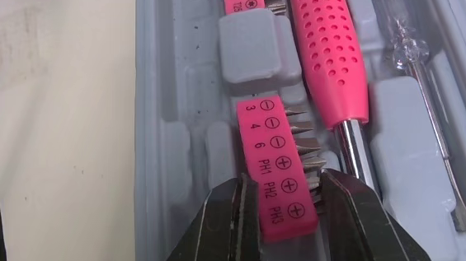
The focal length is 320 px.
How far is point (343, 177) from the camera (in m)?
0.091
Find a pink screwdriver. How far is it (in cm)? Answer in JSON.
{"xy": [326, 39], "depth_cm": 11.7}
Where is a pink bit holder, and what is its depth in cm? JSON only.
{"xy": [268, 155], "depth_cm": 10.1}
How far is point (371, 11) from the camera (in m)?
0.126
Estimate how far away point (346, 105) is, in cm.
10.9
